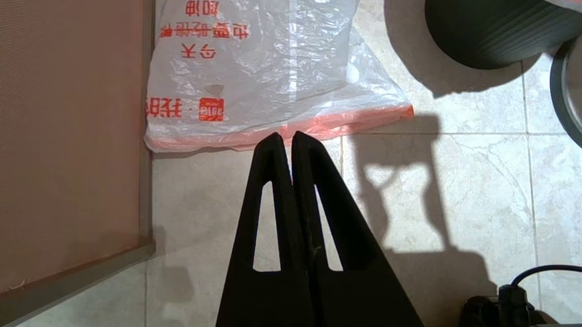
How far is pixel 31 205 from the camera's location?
0.962ft

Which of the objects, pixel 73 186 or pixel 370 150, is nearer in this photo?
pixel 73 186

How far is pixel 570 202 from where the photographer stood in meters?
0.71

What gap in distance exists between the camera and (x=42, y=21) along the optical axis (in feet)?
1.01

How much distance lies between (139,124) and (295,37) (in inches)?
9.86

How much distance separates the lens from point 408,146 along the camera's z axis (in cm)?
69.4

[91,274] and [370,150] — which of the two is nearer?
[91,274]

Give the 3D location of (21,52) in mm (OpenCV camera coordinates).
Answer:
(-193, -80, 279)

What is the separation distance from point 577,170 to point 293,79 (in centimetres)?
49.4

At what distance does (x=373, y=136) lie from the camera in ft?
2.26

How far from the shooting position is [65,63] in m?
0.35

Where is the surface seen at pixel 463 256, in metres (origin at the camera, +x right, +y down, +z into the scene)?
(0.268, 0.147, 0.684)

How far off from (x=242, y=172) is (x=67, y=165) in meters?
0.33

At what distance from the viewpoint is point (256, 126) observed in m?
0.61

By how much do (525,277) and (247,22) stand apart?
57.0 centimetres

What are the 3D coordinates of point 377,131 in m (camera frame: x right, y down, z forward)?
(0.137, -0.053, 0.691)

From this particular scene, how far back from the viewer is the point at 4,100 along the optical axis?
260mm

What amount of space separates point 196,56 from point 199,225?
10.07 inches

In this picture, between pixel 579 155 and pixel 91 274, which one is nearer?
pixel 91 274

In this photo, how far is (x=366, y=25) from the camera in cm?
71.0

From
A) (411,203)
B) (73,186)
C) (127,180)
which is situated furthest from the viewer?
(411,203)

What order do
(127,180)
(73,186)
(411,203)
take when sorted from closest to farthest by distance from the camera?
(73,186) < (127,180) < (411,203)

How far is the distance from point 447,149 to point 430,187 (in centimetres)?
6.8
